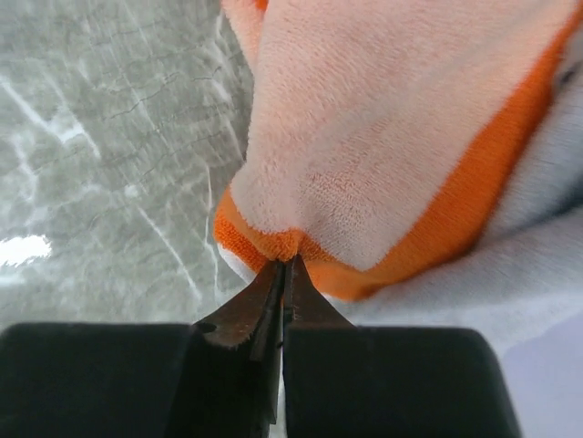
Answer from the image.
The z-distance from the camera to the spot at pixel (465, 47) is 0.12 m.
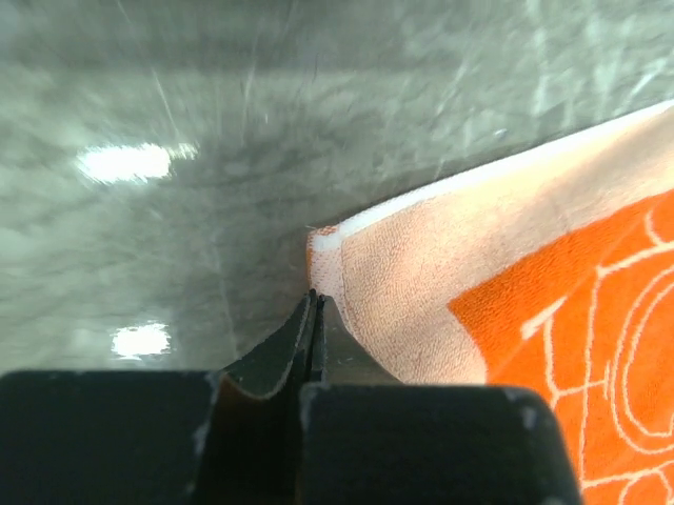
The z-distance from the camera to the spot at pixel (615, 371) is 0.25 m.
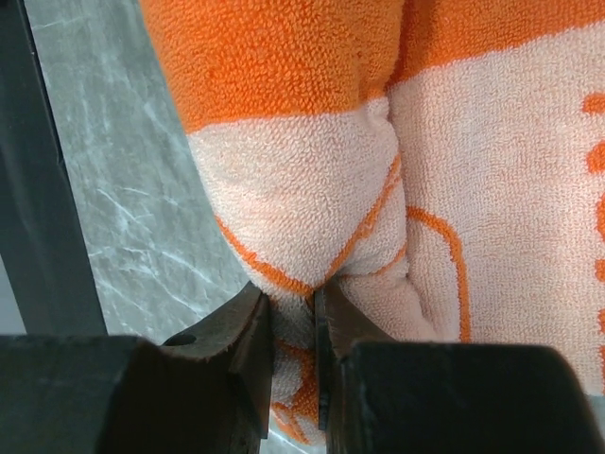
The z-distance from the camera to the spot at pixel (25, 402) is 0.03 m.
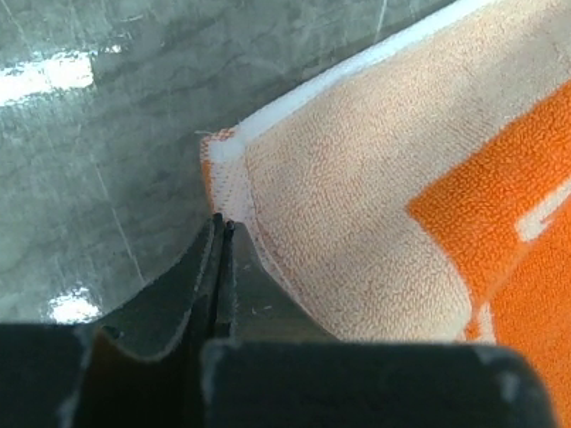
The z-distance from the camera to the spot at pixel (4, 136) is 0.16 m.
